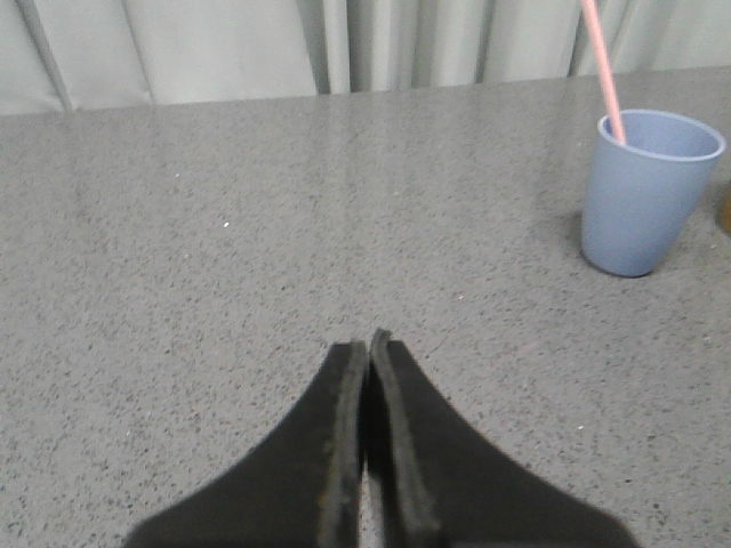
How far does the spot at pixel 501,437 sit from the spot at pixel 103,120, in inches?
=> 21.5 in.
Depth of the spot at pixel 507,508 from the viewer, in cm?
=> 6.3 cm.
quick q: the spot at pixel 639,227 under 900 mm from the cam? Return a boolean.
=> True
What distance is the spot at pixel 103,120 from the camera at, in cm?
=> 62.6 cm.
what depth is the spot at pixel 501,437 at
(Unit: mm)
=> 304 mm.
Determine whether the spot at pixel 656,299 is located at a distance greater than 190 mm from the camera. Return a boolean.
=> True
